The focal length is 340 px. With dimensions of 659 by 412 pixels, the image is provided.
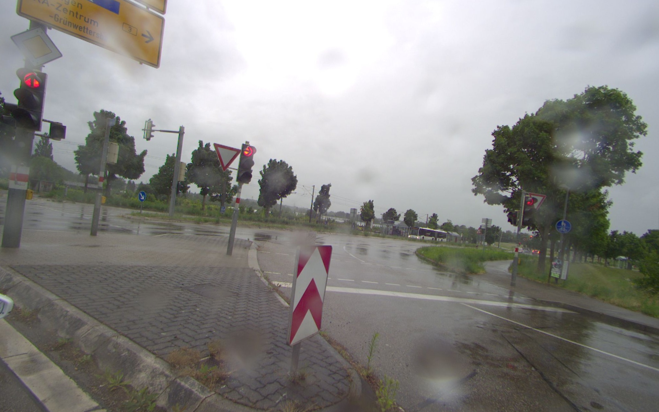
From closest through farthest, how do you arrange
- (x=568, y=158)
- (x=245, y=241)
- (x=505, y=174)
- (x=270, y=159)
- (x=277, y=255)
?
(x=277, y=255), (x=245, y=241), (x=568, y=158), (x=505, y=174), (x=270, y=159)

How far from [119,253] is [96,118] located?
123 ft

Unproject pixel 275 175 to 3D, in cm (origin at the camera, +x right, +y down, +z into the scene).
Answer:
(-820, -558, 4969)

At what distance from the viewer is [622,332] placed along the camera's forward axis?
7.87 meters

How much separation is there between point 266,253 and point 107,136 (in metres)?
33.4

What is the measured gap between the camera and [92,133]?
37032 millimetres

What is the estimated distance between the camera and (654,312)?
405 inches

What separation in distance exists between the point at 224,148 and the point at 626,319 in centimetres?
1184

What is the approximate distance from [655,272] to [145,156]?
148 feet

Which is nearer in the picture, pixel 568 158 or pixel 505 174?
pixel 568 158

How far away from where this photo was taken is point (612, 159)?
55.4 ft

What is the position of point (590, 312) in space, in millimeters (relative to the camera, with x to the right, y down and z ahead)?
(7382, 2675, 9625)

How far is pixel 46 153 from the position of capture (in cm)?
715

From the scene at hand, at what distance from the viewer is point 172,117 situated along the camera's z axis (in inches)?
361

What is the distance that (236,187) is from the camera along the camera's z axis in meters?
62.0

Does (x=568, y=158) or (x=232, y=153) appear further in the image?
(x=568, y=158)

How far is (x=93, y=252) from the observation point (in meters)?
7.52

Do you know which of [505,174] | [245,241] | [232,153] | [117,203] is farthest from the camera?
[117,203]

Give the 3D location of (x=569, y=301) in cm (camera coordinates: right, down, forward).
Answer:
(760, 265, 1078)

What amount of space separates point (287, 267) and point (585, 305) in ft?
29.9

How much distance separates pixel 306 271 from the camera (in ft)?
32.1

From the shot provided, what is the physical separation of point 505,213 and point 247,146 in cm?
2363
